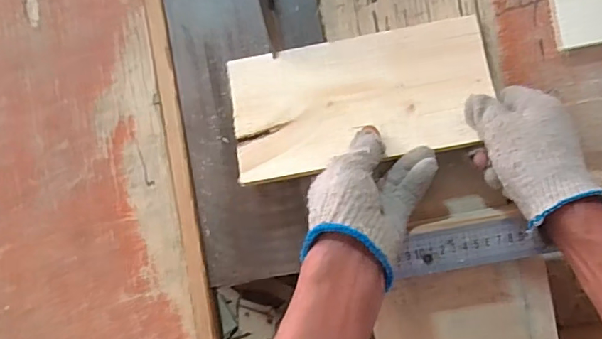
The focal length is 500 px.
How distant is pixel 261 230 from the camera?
19.66 inches

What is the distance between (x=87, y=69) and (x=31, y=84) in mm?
59

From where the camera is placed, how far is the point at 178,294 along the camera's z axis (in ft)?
1.63

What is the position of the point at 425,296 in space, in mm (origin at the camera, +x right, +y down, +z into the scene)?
(121, 122, 464)

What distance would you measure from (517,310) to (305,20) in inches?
13.75

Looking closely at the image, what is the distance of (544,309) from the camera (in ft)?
1.52

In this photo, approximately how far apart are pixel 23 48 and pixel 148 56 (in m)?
0.13

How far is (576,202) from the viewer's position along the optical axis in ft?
1.10

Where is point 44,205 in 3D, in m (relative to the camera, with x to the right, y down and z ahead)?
(-0.251, 0.036, 0.522)

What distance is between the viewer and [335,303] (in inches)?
13.33

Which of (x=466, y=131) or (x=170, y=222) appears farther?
(x=170, y=222)

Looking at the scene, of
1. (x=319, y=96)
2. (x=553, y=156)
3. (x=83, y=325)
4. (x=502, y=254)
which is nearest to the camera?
(x=553, y=156)

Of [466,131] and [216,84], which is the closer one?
[466,131]

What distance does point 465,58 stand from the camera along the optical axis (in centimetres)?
44.3

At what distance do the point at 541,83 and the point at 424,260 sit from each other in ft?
0.67

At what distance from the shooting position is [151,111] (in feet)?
1.67

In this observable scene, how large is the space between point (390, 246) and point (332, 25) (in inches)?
9.43

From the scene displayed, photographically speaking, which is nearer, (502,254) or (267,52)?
(502,254)

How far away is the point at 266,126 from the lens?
471 millimetres

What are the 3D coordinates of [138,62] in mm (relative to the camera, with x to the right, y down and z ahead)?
(-158, -105, 516)

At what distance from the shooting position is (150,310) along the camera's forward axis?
1.651 feet

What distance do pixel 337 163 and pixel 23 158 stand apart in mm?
333

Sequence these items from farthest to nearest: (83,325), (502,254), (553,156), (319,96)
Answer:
(83,325) → (319,96) → (502,254) → (553,156)
